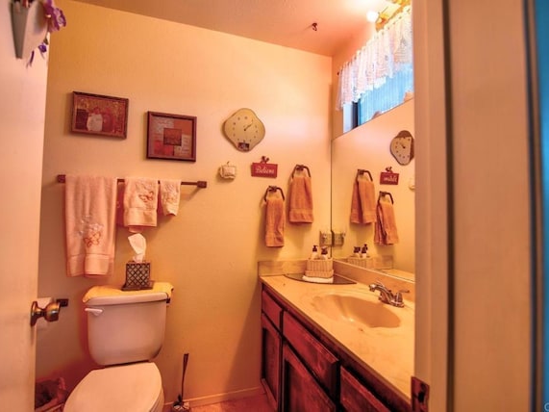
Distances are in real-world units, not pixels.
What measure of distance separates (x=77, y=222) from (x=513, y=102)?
5.72 ft

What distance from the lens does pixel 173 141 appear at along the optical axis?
1.68 m

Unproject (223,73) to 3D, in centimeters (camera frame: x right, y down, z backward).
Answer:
(-33, -86, -180)

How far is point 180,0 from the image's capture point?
5.03 feet

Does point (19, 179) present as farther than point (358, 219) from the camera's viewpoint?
No

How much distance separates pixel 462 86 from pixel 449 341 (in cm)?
36

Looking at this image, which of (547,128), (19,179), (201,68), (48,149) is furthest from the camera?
(201,68)

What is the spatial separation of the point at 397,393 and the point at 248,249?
1277 millimetres

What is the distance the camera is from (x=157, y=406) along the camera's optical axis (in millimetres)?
1111

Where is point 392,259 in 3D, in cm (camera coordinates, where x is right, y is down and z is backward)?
(65, 29, -151)

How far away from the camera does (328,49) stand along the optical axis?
1949 millimetres

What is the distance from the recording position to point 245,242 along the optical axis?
1.81 meters

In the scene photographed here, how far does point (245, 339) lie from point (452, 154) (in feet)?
5.73

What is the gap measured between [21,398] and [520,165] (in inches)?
43.0

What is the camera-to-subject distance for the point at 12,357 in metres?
0.59

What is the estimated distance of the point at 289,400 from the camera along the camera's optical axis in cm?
129

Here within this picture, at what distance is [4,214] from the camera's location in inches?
21.1

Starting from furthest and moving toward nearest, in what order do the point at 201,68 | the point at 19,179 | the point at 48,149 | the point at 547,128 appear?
the point at 201,68 → the point at 48,149 → the point at 19,179 → the point at 547,128

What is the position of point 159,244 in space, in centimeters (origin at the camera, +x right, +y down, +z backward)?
(-69, 23, -164)

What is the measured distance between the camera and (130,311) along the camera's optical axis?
1401mm

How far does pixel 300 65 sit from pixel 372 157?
87 cm

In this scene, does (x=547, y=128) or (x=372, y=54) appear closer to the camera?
(x=547, y=128)
